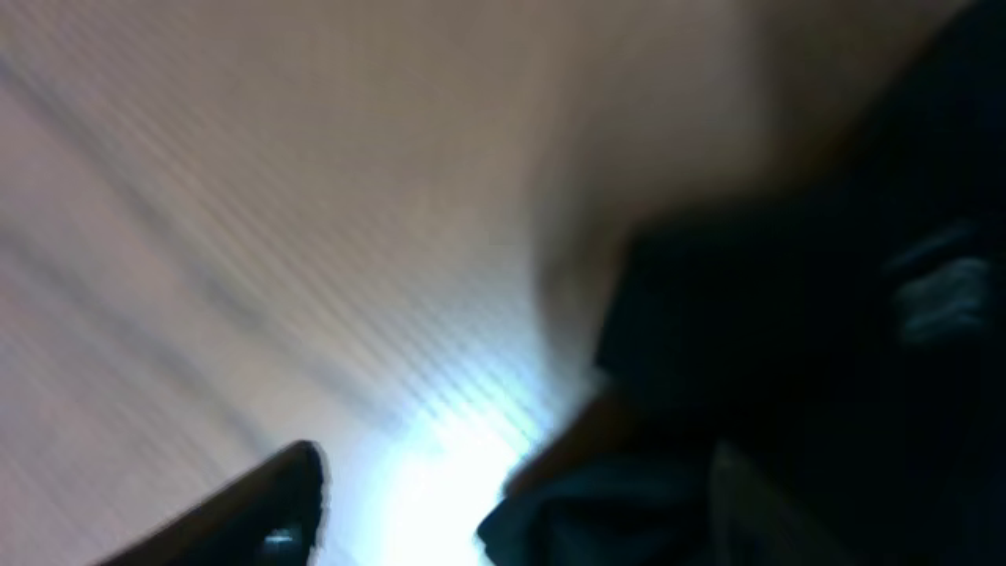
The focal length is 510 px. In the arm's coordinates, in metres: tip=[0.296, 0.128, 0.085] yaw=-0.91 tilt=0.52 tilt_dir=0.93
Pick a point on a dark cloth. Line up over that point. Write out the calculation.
Dark cloth: at (805, 323)
Where the gripper would land: (541, 385)
Offset right in the image: about 0.089 m
Offset up in the image: about 0.025 m
Image right, in the arm's axes = (cos(yaw), sin(yaw)) = (cos(-0.91), sin(-0.91)) = (0.614, -0.790)
Image up, in the arm's axes = (-sin(yaw), cos(yaw)) = (0.790, 0.614)
Move = offset right * image right + offset up * image up = 0.089 * (0.614, -0.790) + 0.025 * (0.790, 0.614) = (0.074, -0.055) m
New position = tip + move = (0.296, 0.128) + (0.074, -0.055) = (0.370, 0.073) m
Distance to move = sqrt(0.074^2 + (-0.055)^2) = 0.092 m
Lined up already (within 0.02 m)? 0.092 >= 0.02, so no
